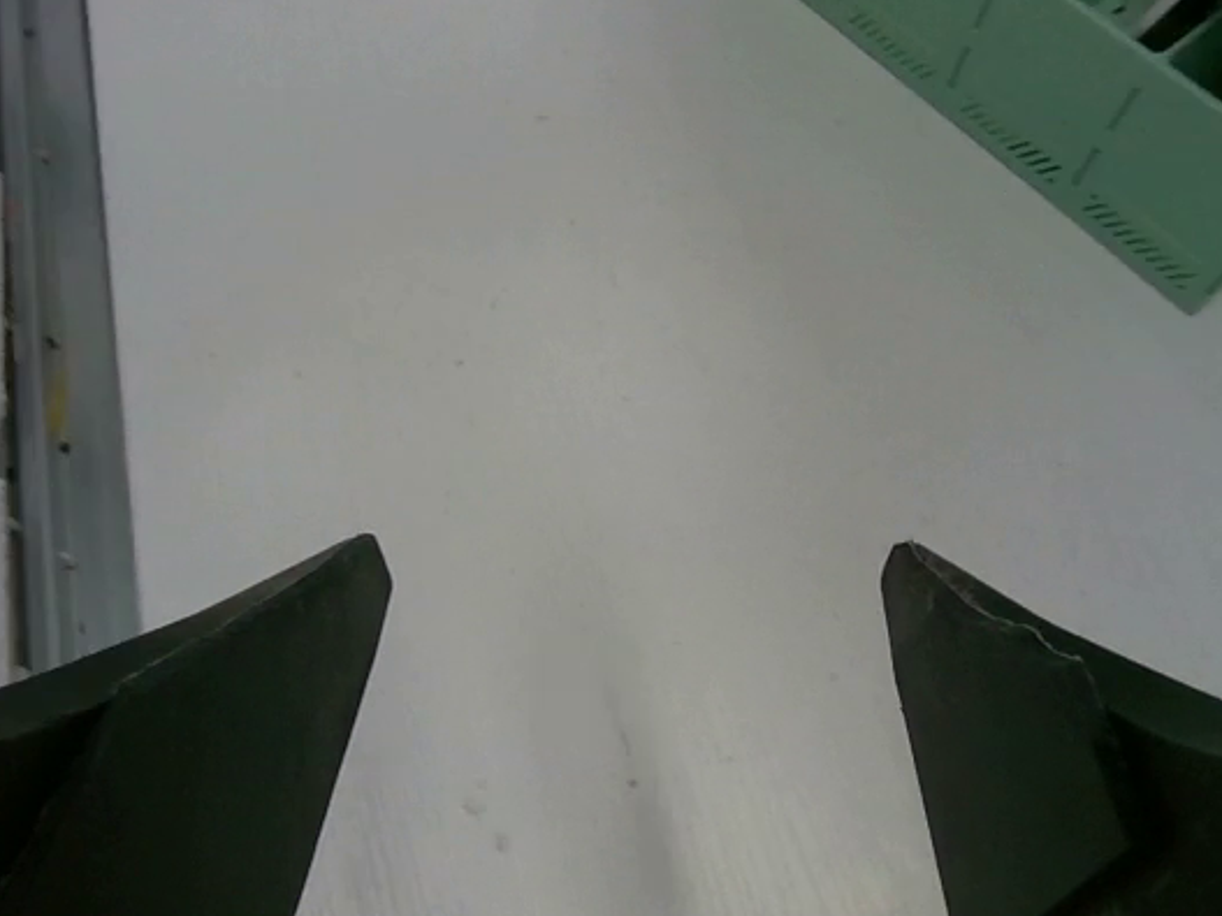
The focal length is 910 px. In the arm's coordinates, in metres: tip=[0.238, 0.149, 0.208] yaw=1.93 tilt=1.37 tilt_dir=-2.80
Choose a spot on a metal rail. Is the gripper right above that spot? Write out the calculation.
Metal rail: pixel (47, 311)
Going straight down, the gripper lands at: (587, 762)
Error right in the image: about -0.240 m
Error up in the image: about 0.177 m
Image right, in the arm's axes = (cos(yaw), sin(yaw)) = (cos(1.93), sin(1.93)) = (-0.352, 0.936)
Image up, in the arm's axes = (-sin(yaw), cos(yaw)) = (-0.936, -0.352)
Move = error right * image right + error up * image up = -0.240 * (-0.352, 0.936) + 0.177 * (-0.936, -0.352) = (-0.081, -0.287) m
Target = tip + move = (0.238, 0.149) + (-0.081, -0.287) = (0.157, -0.138) m
Distance to move = sqrt((-0.081)^2 + (-0.287)^2) = 0.298 m
Lined up (within 0.02 m)? 0.298 >= 0.02, so no
